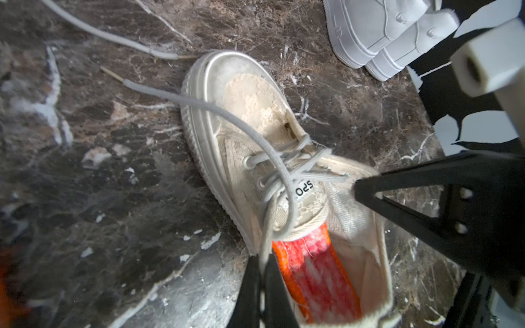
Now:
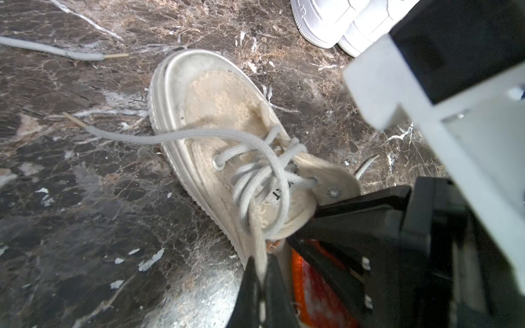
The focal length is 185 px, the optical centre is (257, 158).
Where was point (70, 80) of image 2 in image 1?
[151, 75]
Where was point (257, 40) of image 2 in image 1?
[298, 54]
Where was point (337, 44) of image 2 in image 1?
[364, 66]
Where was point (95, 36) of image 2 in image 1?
[170, 37]
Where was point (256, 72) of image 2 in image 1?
[296, 84]
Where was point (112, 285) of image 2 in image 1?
[181, 258]
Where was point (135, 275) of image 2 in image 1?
[198, 252]
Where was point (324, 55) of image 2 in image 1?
[352, 74]
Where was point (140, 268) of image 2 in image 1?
[202, 246]
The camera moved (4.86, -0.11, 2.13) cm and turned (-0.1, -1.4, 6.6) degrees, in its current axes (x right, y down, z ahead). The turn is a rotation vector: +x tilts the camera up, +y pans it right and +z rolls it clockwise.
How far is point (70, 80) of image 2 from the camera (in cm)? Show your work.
Match in image 1: (151, 75)
Lens distortion: small
Without the rotation = (151, 75) rotated by (0.1, 1.4, -6.6) degrees = (148, 88)
Shift in x = 148 − 70 = 78 px
Pixels from centre = 148 − 257 = -109 px
Depth = (focal length × move right − pixels from centre × move ahead) ÷ shift = (185 × 4.86 − (-109) × 2.13) ÷ 78 = (899.1 − (-232.17)) ÷ 78 = 1131.27 ÷ 78 = 14.5 cm
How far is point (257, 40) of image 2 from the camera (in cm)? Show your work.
Match in image 1: (298, 54)
Lens distortion: small, but non-square pixels can throw off triangulation
Estimated depth ≈ 24.4 cm
